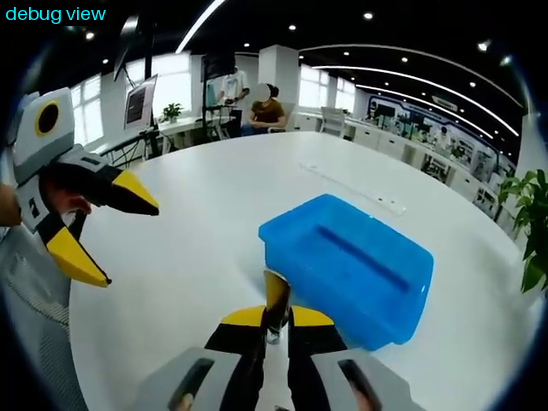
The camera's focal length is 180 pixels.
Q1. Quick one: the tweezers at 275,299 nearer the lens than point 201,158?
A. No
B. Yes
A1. B. Yes

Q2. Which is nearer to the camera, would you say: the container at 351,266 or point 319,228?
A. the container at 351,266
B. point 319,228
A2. A. the container at 351,266

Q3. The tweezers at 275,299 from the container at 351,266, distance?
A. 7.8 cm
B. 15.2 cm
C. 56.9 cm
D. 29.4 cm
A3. B. 15.2 cm

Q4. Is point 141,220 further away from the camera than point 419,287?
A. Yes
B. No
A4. A. Yes

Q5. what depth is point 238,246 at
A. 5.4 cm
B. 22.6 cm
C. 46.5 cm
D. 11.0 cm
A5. B. 22.6 cm

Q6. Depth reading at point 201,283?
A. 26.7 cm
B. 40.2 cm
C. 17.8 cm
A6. C. 17.8 cm

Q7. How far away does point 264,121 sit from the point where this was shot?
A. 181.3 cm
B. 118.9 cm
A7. A. 181.3 cm

